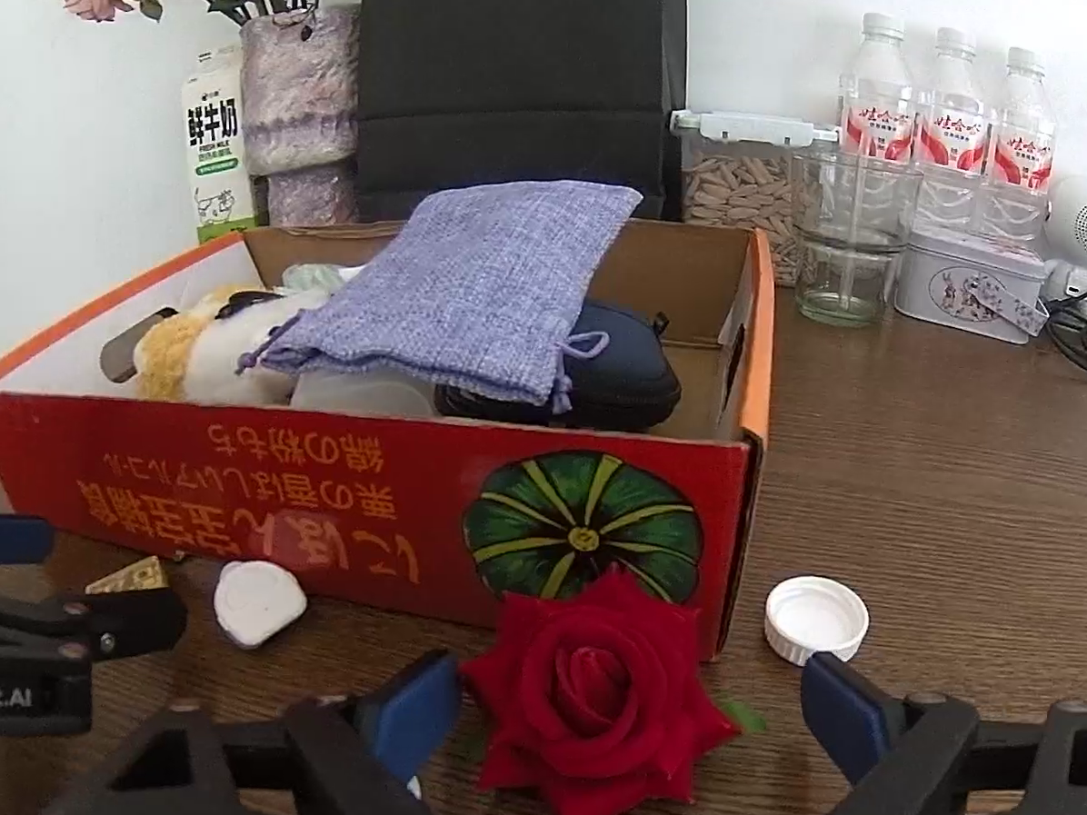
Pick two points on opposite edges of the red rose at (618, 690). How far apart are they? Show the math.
Actual span ≈ 4.9 cm
Opposite edges: (493, 733), (696, 665)
Span in the image = √((696 − 493)² + (733 − 665)²) = 214 px
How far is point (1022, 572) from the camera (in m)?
0.219
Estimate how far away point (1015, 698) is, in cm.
17.3
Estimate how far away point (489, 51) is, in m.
0.414
